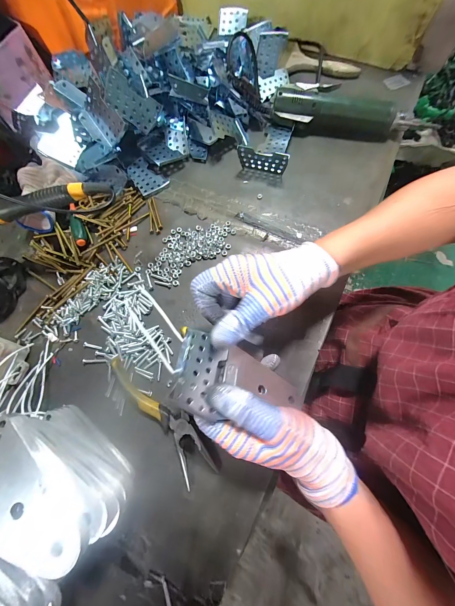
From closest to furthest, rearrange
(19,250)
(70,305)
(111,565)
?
(111,565), (70,305), (19,250)

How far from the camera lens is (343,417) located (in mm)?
292

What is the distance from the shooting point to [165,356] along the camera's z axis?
27.6cm

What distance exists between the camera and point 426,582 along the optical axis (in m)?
0.171

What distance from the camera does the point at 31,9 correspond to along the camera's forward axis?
1.180ft

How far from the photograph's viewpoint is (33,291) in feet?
1.021

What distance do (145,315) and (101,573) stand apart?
250mm

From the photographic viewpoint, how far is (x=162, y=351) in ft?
0.913

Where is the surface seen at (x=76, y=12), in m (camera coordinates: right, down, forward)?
(-0.214, -0.412, 0.336)

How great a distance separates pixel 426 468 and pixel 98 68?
1.912ft

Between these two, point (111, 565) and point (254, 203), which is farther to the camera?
point (254, 203)

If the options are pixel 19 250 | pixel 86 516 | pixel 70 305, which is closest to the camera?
pixel 86 516

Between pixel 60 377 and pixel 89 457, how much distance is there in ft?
0.399

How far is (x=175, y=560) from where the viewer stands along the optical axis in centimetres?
22.1

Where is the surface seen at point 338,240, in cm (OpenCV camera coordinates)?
(10.2, -5.7, 21.8)

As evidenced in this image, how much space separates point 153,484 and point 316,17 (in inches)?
29.81

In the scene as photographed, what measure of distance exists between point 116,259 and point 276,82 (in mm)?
410

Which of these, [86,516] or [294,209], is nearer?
[86,516]

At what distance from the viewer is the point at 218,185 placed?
1.180ft

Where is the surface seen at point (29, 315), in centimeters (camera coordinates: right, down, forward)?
(-24.8, 1.6, 29.7)

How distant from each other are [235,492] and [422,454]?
170 millimetres

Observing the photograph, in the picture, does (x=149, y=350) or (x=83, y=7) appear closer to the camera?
(x=149, y=350)

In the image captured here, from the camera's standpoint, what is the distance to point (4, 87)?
367 millimetres
